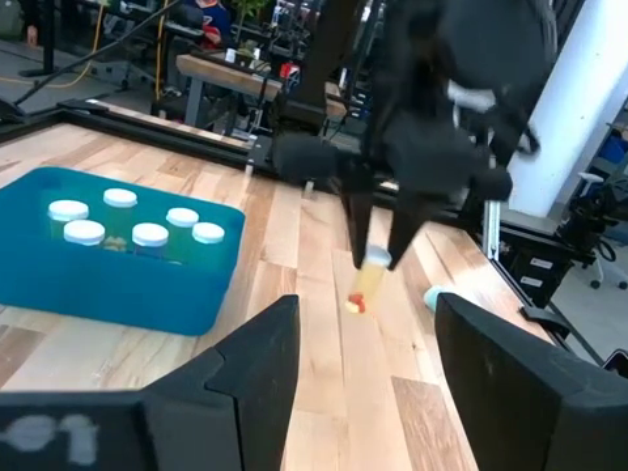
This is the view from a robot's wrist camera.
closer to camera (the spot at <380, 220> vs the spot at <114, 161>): The spot at <114, 161>
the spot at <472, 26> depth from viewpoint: 225 mm
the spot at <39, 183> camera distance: 386 mm
